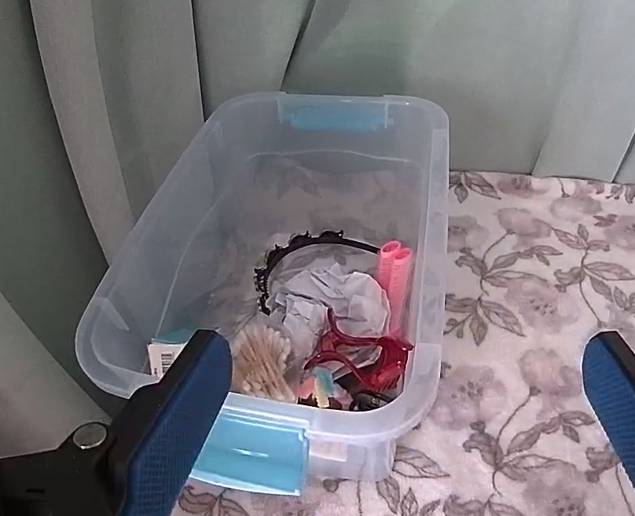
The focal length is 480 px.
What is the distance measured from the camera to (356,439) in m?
0.215

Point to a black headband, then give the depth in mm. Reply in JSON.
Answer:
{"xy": [273, 258], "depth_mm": 511}

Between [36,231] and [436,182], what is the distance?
334 millimetres

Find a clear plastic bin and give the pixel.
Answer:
(218, 206)

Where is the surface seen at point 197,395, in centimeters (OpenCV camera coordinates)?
(-2.7, 3.0, 10.1)

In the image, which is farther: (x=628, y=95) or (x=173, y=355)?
(x=628, y=95)

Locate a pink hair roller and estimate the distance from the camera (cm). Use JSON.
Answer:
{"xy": [398, 270], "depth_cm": 36.3}

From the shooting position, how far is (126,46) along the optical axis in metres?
0.349

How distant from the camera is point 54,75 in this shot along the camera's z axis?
11.45 inches

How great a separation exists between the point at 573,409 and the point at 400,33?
0.376 meters

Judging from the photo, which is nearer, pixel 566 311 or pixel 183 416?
pixel 183 416

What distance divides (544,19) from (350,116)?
21.0 centimetres

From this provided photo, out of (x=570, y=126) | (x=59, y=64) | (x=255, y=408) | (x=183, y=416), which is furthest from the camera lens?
(x=570, y=126)

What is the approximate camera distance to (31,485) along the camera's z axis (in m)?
0.067

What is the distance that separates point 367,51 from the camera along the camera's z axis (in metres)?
0.439

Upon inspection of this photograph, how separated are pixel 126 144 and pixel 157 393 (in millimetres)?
363

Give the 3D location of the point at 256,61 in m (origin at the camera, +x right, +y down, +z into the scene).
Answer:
(-0.065, -0.190, 0.447)

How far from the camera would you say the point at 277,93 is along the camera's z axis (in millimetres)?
440

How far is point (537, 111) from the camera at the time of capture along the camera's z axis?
1.545 ft

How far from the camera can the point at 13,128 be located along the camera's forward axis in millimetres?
316
